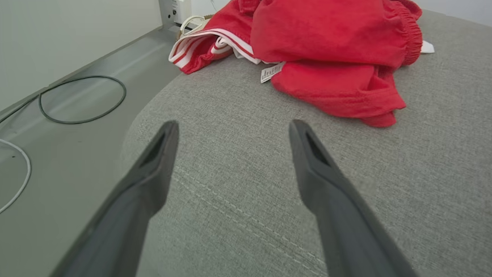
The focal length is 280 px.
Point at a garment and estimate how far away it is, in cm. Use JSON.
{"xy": [310, 17], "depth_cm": 23.9}
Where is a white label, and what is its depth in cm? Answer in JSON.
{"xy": [266, 74], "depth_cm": 28.3}
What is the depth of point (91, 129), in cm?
61.1
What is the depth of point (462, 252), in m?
0.154
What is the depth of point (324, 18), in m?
0.238
